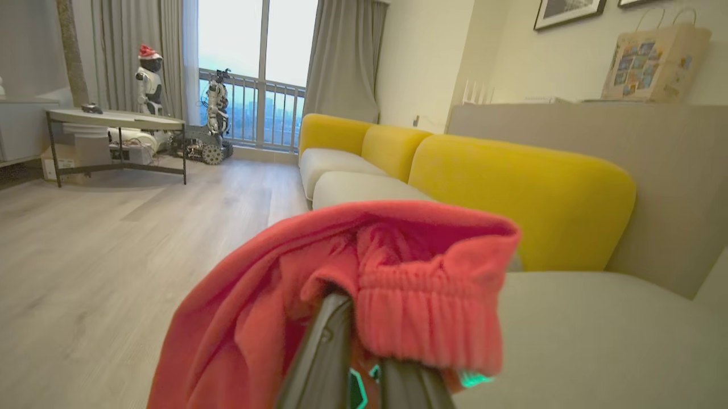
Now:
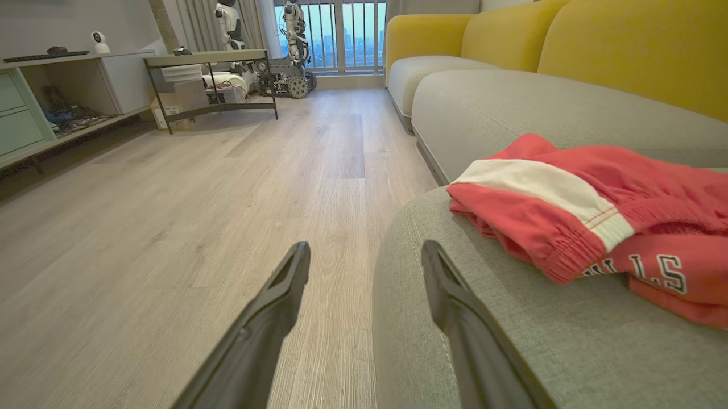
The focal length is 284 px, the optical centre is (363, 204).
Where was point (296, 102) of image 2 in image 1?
[208, 168]
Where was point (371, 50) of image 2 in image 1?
[289, 132]
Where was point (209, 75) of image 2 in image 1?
[117, 132]
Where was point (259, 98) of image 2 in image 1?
[168, 158]
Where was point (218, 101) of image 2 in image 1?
[121, 158]
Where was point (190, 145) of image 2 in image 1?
[79, 203]
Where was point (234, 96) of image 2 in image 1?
[141, 155]
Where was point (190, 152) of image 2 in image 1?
[79, 211]
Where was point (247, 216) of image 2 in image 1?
[138, 286]
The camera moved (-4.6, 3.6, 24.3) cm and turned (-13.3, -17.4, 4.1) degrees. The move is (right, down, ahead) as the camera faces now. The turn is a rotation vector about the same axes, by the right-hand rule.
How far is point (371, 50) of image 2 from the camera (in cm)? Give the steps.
Same point in image 1: (289, 132)
Lens distortion: small
Corrected for the turn = (289, 132) rotated by (13.3, 17.4, -4.1) degrees = (367, 63)
Disparity in y = 63 - 50 = 13 px
Pixels from centre = 63 - 204 = -141 px
Depth = (focal length * move down - pixels from centre * move ahead) / disparity = (284 * 3.6 - (-141) * 24.3) / 13 = (1022.4 - (-3426.3)) / 13 = 4448.7 / 13 = 342.2 cm
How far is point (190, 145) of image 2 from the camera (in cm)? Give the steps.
Same point in image 1: (79, 203)
Lens distortion: too large to triangulate
Depth ≈ 167.5 cm
